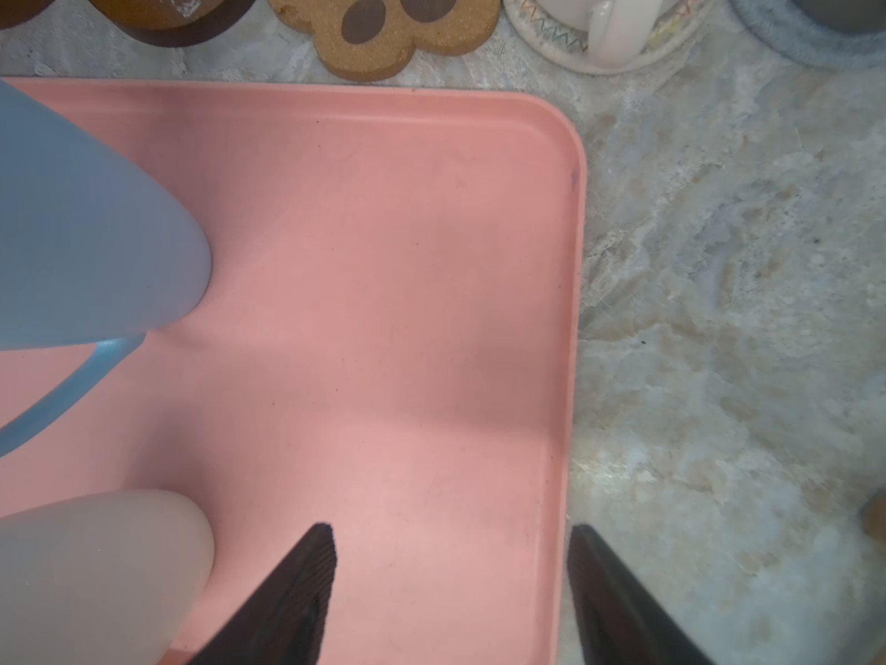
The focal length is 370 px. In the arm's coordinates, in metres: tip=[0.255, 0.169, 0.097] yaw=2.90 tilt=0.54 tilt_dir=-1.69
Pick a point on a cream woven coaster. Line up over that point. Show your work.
Cream woven coaster: pixel (557, 48)
Going straight down, the gripper lands at: (470, 460)
Offset right in the image: about 0.043 m
Offset up in the image: about 0.186 m
Image right, in the arm's axes = (cos(yaw), sin(yaw)) = (cos(2.90), sin(2.90)) = (-0.971, 0.239)
Image up, in the arm's axes = (-sin(yaw), cos(yaw)) = (-0.239, -0.971)
Move = offset right * image right + offset up * image up = 0.043 * (-0.971, 0.239) + 0.186 * (-0.239, -0.971) = (-0.086, -0.170) m
Goal = tip + move = (0.255, 0.169) + (-0.086, -0.170) = (0.169, -0.001) m
Length of the move = sqrt((-0.086)^2 + (-0.170)^2) = 0.191 m
Lined up before moving (within 0.02 m)? 0.191 >= 0.02, so no
